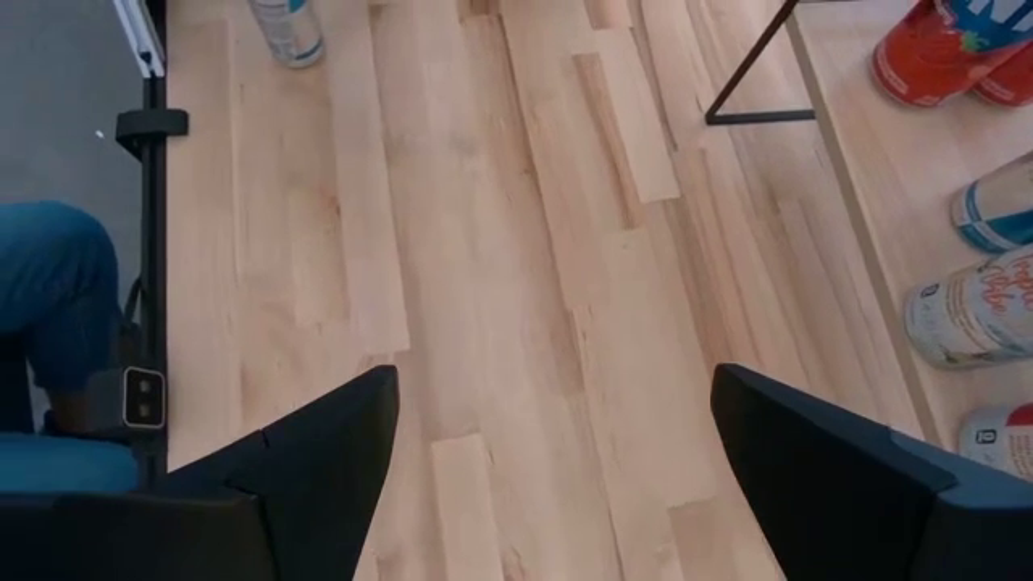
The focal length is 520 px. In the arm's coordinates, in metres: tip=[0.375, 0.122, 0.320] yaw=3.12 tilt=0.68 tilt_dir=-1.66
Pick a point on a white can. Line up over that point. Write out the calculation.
White can: pixel (995, 441)
Spot straight below the gripper: (501, 445)
Offset right in the picture ≈ 0.260 m
Offset up in the picture ≈ -0.004 m
Picture right, in the arm's axes = (cos(yaw), sin(yaw)) = (cos(3.12), sin(3.12)) = (-1.000, 0.022)
Picture up, in the arm's axes = (-sin(yaw), cos(yaw)) = (-0.022, -1.000)
Move = offset right × picture right + offset up × picture up = 0.260 × (-1.000, 0.022) + (-0.004) × (-0.022, -1.000) = (-0.260, 0.010) m
Goal = tip + move = (0.375, 0.122) + (-0.260, 0.010) = (0.115, 0.132) m
Distance to move = √((-0.260)² + 0.010²) = 0.260 m
Already lined up (within 0.02 m)? 0.260 ≥ 0.02, so no
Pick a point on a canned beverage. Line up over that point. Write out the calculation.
Canned beverage: pixel (966, 312)
Spot straight below the gripper: (501, 445)
Offset right in the picture ≈ 0.246 m
Offset up in the picture ≈ 0.062 m
Picture right, in the arm's axes = (cos(yaw), sin(yaw)) = (cos(3.12), sin(3.12)) = (-1.000, 0.022)
Picture up, in the arm's axes = (-sin(yaw), cos(yaw)) = (-0.022, -1.000)
Move = offset right × picture right + offset up × picture up = 0.246 × (-1.000, 0.022) + 0.062 × (-0.022, -1.000) = (-0.247, -0.057) m
Goal = tip + move = (0.375, 0.122) + (-0.247, -0.057) = (0.128, 0.065) m
Distance to move = √((-0.247)² + (-0.057)²) = 0.253 m
Already lined up (within 0.02 m)? 0.253 ≥ 0.02, so no
